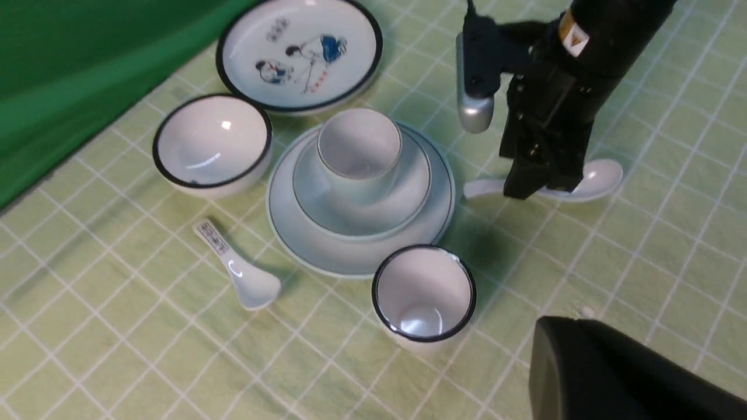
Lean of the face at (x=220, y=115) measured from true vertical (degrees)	44 deg
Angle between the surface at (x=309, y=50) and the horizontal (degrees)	2 deg
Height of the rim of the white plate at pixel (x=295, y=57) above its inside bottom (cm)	1.7 centimeters
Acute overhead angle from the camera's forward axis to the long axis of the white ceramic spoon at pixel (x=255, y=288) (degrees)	42 deg
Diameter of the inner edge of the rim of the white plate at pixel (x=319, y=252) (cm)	16.4 centimeters
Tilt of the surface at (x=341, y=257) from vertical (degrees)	75 deg
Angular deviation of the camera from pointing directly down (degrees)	31 deg
